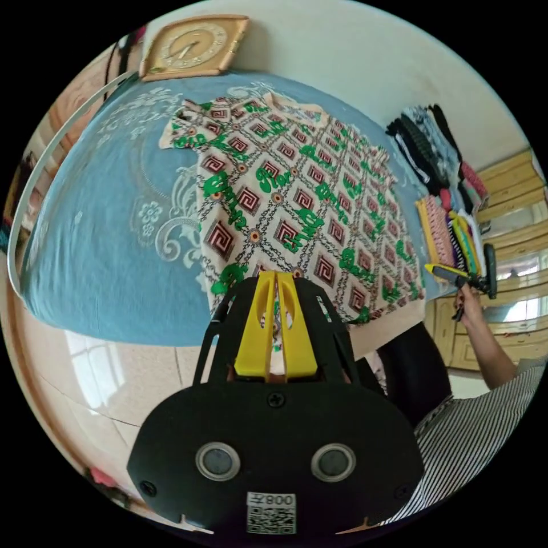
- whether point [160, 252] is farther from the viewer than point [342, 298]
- No.
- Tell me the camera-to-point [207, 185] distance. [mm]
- 207 millimeters.
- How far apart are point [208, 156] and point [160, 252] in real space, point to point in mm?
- 181 millimeters.
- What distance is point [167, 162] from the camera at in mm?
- 194 millimeters.
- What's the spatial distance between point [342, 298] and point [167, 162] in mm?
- 390 millimeters.
